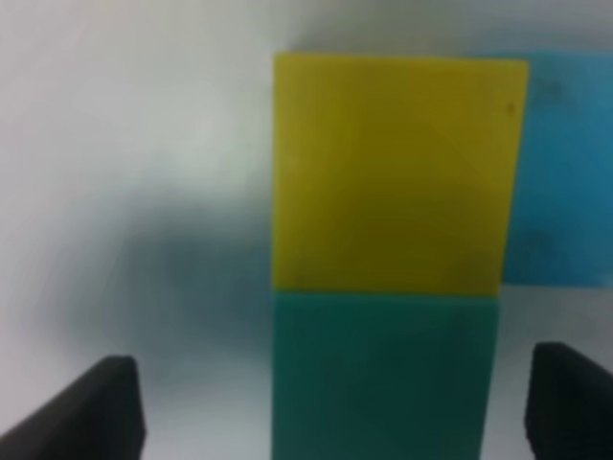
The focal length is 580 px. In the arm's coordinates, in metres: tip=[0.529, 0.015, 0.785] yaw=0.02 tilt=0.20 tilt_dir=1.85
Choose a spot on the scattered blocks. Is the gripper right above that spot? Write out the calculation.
Scattered blocks: pixel (388, 258)
Spot straight below the gripper: (320, 376)
Offset right in the picture ≈ 0.012 m
Offset up in the picture ≈ 0.028 m
Picture right, in the arm's axes = (cos(yaw), sin(yaw)) = (cos(0.02), sin(0.02)) = (1.000, 0.020)
Picture up, in the arm's axes = (-sin(yaw), cos(yaw)) = (-0.020, 1.000)
Move = offset right × picture right + offset up × picture up = 0.012 × (1.000, 0.020) + 0.028 × (-0.020, 1.000) = (0.011, 0.028) m
New position = tip + move = (0.529, 0.015) + (0.011, 0.028) = (0.540, 0.043) m
Length of the move = √(0.011² + 0.028²) = 0.030 m
Lined up (within 0.02 m)? 0.030 ≥ 0.02, so no
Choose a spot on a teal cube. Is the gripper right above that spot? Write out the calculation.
Teal cube: pixel (383, 379)
Spot straight below the gripper: (320, 376)
Offset right in the picture ≈ 0.012 m
Offset up in the picture ≈ 0.003 m
Picture right, in the arm's axes = (cos(yaw), sin(yaw)) = (cos(0.02), sin(0.02)) = (1.000, 0.020)
Picture up, in the arm's axes = (-sin(yaw), cos(yaw)) = (-0.020, 1.000)
Move = offset right × picture right + offset up × picture up = 0.012 × (1.000, 0.020) + 0.003 × (-0.020, 1.000) = (0.012, 0.003) m
New position = tip + move = (0.529, 0.015) + (0.012, 0.003) = (0.541, 0.018) m
Length of the move = √(0.012² + 0.003²) = 0.012 m
Lined up (within 0.02 m)? 0.012 < 0.02, so yes
